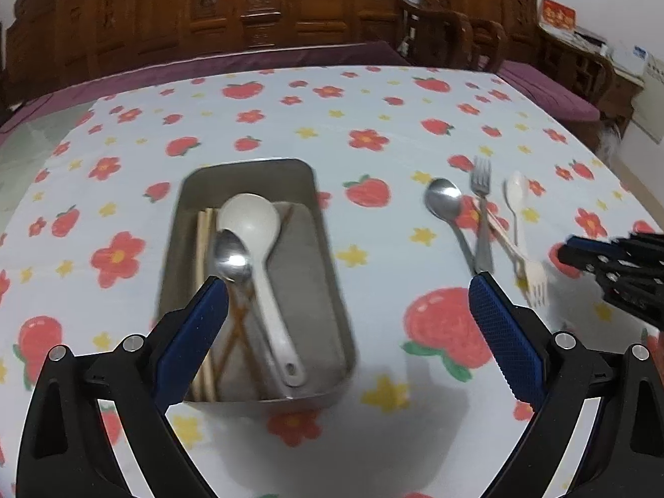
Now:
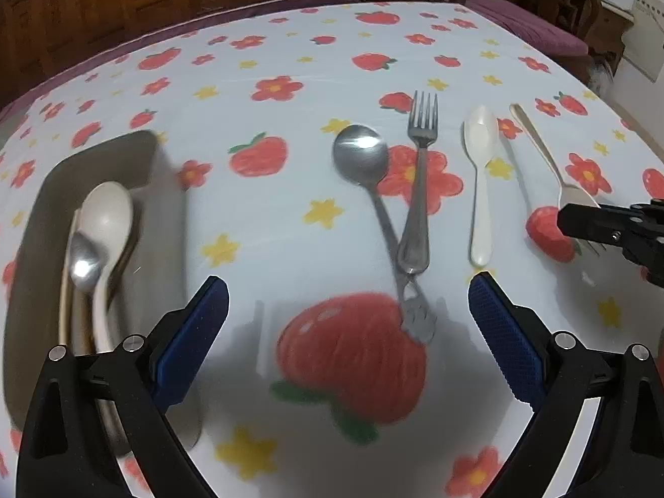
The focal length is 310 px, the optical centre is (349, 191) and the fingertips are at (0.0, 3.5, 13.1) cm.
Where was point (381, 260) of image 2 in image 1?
[464, 268]
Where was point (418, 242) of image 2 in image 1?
[486, 259]
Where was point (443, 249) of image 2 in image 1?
[500, 264]
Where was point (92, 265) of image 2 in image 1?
[246, 260]
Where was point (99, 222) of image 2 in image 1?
[243, 226]
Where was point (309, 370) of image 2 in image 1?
[426, 334]
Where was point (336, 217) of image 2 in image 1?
[432, 239]
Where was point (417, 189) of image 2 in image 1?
[482, 226]
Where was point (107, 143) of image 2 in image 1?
[252, 163]
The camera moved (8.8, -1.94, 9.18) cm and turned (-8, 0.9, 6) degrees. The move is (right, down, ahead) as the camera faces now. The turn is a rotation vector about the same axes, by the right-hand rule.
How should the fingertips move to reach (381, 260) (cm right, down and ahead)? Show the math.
Match in image 1: (464, 268)
Lens distortion: too large to triangulate
Estimated depth ~ 18.5 cm
Right of the camera = (x - centre x) * depth / focal length = (381 - 349) * 18.5 / 310 = 1.9 cm
Down from the camera = (y - centre y) * depth / focal length = (260 - 191) * 18.5 / 310 = 4.1 cm
Offset = (right, down, depth) - fingertips = (1.9, 4.1, 18.5) - (0.0, 3.5, 13.1) = (1.9, 0.6, 5.4) cm
Between the fingers? no
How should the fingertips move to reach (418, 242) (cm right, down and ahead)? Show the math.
Match in image 1: (486, 259)
Lens distortion: too large to triangulate
Estimated depth ~ 18.6 cm
Right of the camera ~ 4.3 cm
Down from the camera ~ 3.2 cm
Offset = (right, down, depth) - fingertips = (4.3, 3.2, 18.6) - (0.0, 3.5, 13.1) = (4.3, -0.3, 5.5) cm
Between the fingers? no
